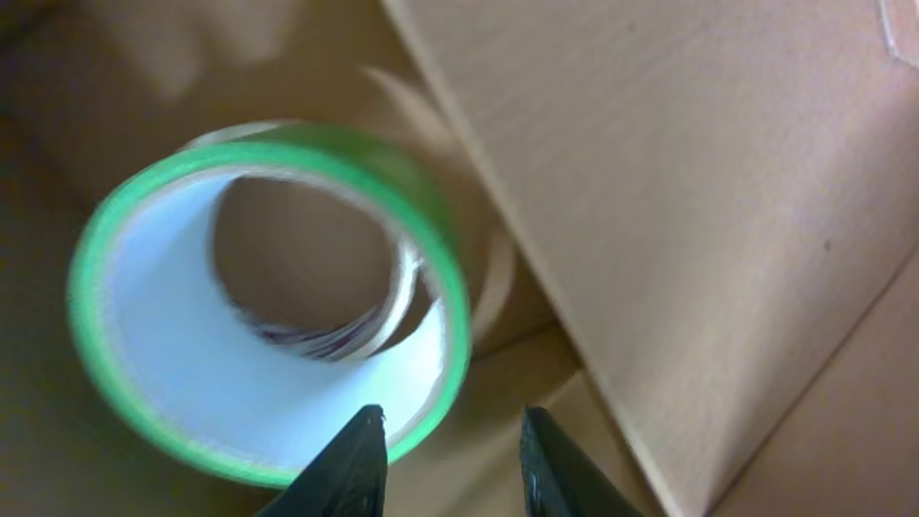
Query: Side offset from my fingertips to the green tape roll in mm?
Result: left 83 mm
Query: Find the distance between the green tape roll and the camera. In mm, please.
Result: 126 mm
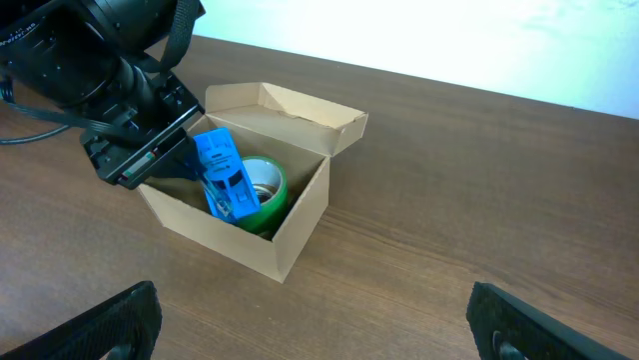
Query: Side offset from my fingertips to the green tape roll in mm?
Result: left 68 mm
Query: Find the distance between the green tape roll and the camera. In mm, please.
Result: 431 mm
